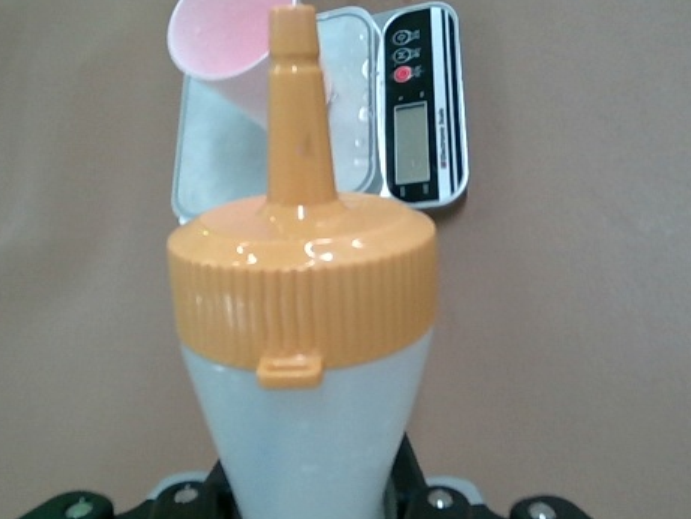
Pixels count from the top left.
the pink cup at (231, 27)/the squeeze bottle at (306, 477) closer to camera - the squeeze bottle
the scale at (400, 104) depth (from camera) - 37.0 cm
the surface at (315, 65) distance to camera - 9.5 cm
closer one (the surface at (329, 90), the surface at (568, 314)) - the surface at (568, 314)
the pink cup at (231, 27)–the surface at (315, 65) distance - 24.1 cm
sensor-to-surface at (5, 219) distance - 49.9 cm
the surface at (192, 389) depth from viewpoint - 39.4 cm
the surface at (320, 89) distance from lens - 9.6 cm
